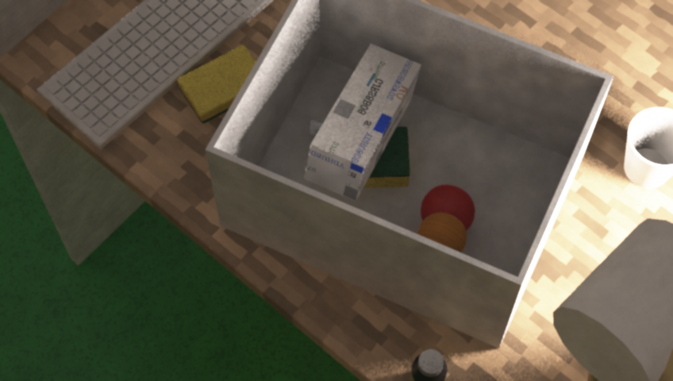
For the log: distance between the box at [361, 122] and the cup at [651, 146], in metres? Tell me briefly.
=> 0.42 meters or so.
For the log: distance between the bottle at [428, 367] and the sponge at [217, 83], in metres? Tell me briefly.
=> 0.51 meters or so.
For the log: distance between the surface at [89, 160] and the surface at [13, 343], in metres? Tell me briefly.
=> 0.41 meters or so.
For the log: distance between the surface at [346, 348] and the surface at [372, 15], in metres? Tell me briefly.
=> 0.43 meters or so.
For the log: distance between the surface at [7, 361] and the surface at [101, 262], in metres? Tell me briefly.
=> 0.25 meters or so.
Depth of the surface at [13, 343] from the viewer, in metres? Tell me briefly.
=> Looks like 2.40 meters.
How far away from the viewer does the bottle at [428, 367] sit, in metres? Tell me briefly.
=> Roughly 1.53 meters.
